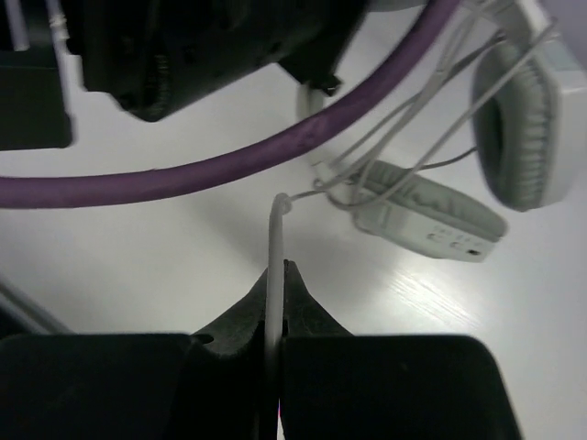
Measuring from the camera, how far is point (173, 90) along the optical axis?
12.0 cm

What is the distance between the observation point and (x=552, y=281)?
44.8 cm

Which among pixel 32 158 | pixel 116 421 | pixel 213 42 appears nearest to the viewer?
pixel 116 421

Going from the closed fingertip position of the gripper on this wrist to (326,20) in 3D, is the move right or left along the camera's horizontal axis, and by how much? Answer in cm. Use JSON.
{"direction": "right", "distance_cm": 2.0}

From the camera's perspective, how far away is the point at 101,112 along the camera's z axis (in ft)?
1.59

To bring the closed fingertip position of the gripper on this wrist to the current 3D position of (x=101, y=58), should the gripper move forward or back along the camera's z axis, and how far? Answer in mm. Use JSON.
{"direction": "back", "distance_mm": 33}

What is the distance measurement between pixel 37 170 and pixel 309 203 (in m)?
0.35

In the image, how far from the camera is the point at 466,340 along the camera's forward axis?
0.109ft

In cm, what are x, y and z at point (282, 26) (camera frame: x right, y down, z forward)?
(-0.5, -7.7, 14.1)

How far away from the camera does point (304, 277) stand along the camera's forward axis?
1.439 ft

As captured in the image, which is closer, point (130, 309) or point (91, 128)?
point (130, 309)

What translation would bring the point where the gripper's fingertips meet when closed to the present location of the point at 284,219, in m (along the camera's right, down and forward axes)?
(-0.008, -0.023, 0.308)

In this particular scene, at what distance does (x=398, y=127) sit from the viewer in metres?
0.49

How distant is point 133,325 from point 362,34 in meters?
0.51

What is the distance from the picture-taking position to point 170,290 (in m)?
0.43

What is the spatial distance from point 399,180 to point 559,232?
0.33m

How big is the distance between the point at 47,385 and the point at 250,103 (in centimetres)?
50.1

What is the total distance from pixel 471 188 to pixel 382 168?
25.8cm

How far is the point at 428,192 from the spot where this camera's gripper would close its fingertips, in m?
0.16

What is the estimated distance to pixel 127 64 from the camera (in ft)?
0.39

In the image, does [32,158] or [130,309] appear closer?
[130,309]

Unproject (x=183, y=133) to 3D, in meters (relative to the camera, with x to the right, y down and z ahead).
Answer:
(-0.148, -0.119, 0.482)

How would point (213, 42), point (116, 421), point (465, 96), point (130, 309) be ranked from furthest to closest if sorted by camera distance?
point (465, 96) → point (130, 309) → point (213, 42) → point (116, 421)

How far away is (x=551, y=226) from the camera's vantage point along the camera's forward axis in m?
0.47

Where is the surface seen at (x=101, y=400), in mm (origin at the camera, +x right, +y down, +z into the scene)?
(-16, 15, 30)

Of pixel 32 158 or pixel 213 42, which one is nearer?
pixel 213 42
